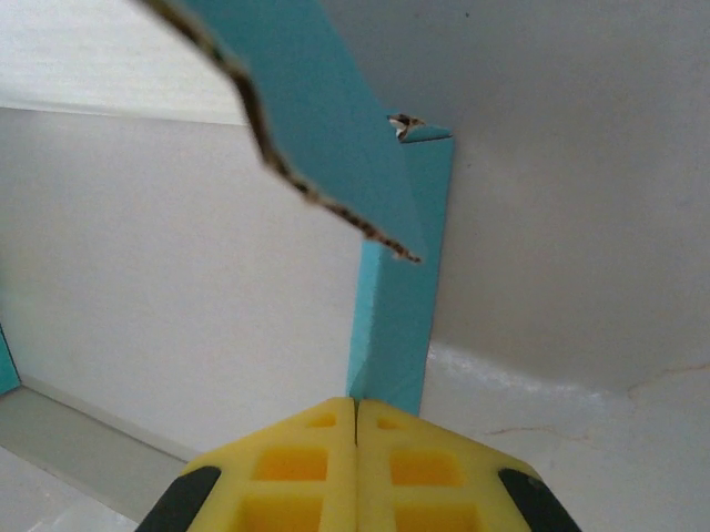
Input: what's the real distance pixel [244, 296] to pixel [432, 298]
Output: 5.8 cm
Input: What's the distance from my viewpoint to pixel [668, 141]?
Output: 7.8 cm
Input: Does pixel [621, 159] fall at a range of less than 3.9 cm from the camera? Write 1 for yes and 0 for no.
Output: 0
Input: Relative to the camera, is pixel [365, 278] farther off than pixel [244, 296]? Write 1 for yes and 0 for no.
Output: 0
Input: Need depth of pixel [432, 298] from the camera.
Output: 10.4 cm
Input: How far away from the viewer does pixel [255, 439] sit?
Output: 7.3 cm
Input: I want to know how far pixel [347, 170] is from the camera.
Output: 6.6 cm
